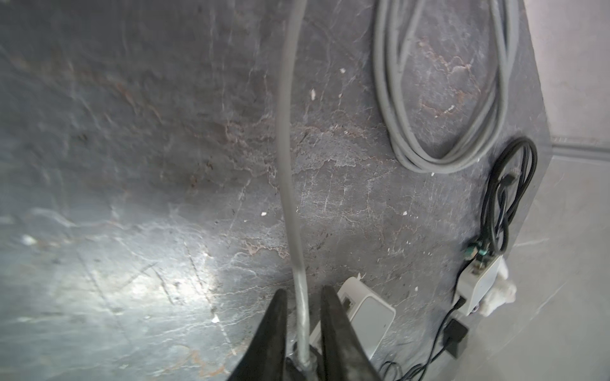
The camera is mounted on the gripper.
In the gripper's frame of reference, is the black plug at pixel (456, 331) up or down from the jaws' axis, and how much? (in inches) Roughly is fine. It's 12 inches down.
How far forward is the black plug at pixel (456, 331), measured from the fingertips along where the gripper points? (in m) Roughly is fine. The black plug at pixel (456, 331): 0.15 meters.
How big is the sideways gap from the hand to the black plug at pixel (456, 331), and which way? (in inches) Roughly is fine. Best guess: 10 inches right.
